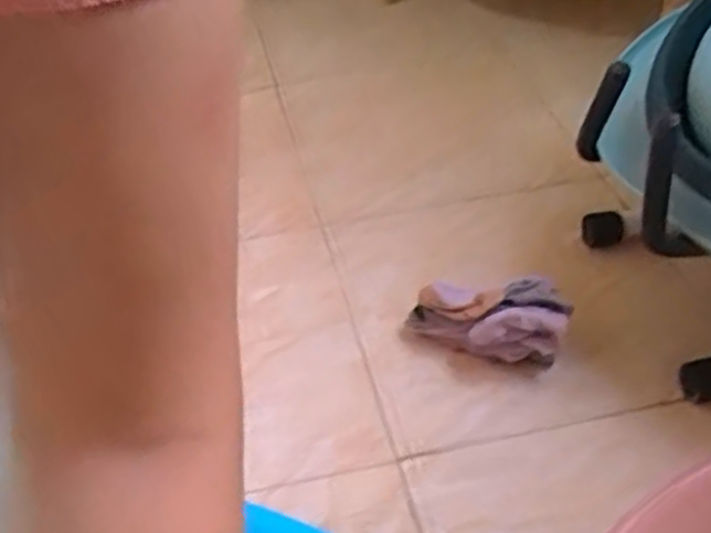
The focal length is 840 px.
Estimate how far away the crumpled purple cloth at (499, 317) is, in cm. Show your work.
Edges: (417, 301), (566, 330)
Real size ≈ 12.3 cm
Size in pixels = √((566 - 417)² + (330 - 301)²) = 152 px
Depth = focal length × real size / size in pixels = 840 × 12.3 / 152 = 68.0 cm
